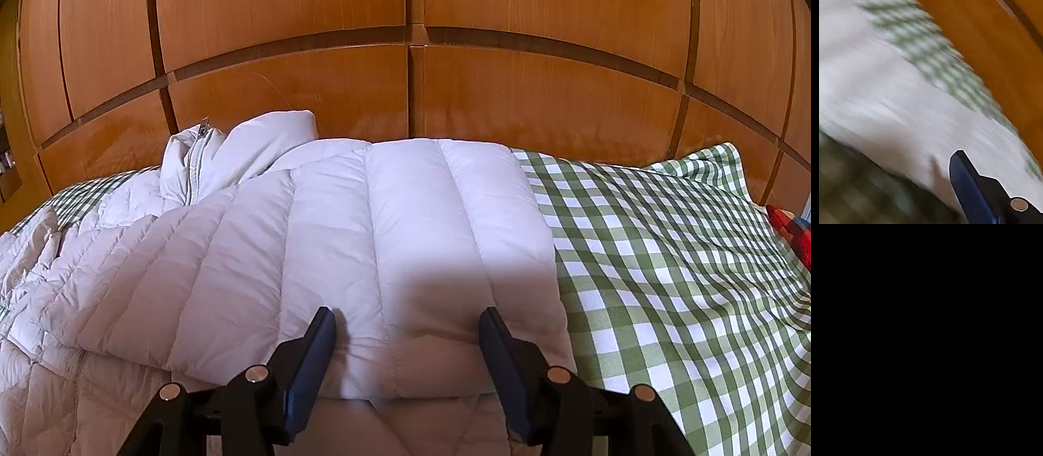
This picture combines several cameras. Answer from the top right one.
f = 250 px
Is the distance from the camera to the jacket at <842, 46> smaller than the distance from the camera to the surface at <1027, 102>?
yes
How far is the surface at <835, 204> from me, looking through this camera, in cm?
Roughly 14.7 cm from the viewpoint.
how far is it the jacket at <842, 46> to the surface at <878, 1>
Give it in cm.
I'd say 15.1 cm.
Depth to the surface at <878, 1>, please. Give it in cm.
Roughly 32.4 cm from the viewpoint.
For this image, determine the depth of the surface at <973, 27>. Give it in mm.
About 470 mm.
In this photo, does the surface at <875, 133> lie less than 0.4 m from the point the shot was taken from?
yes
